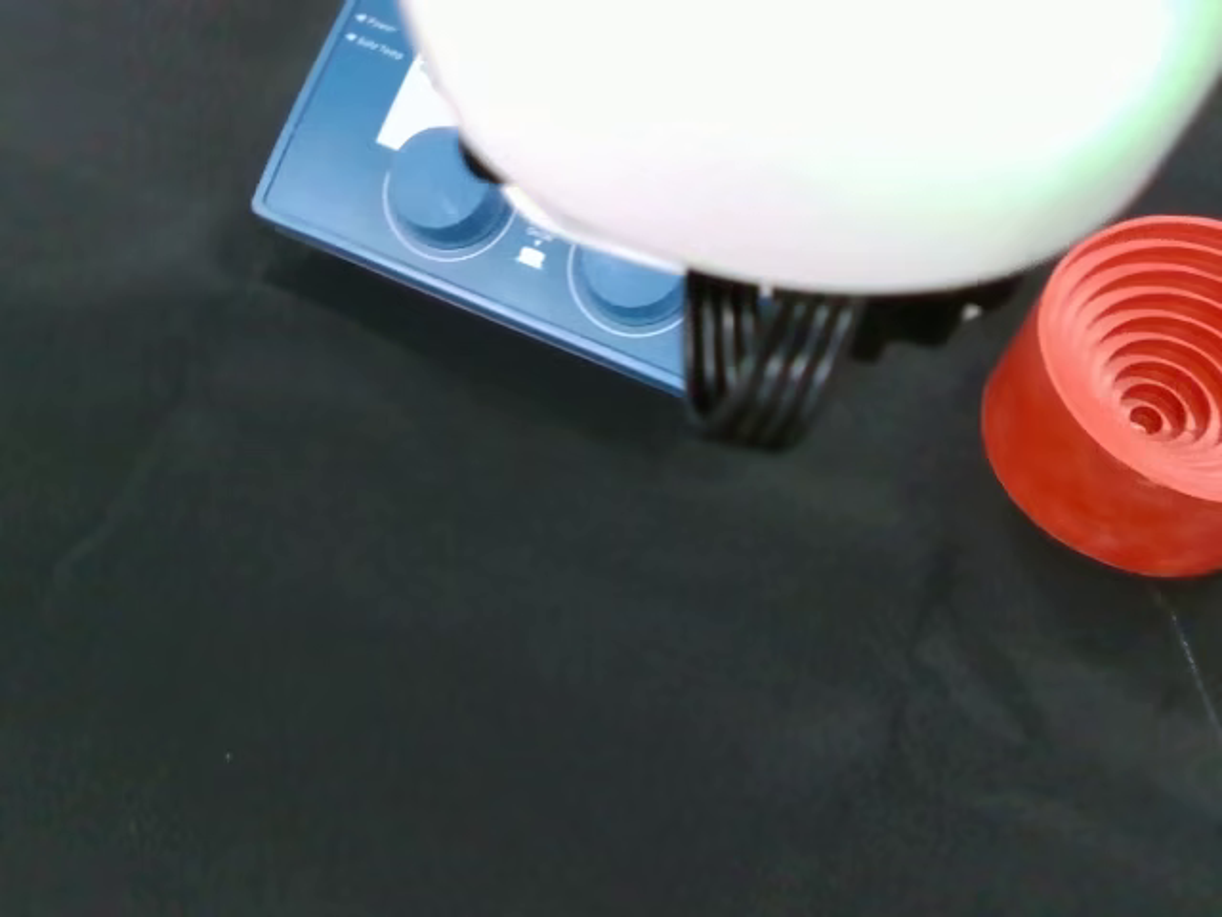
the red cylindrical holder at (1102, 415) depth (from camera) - 32 centimeters
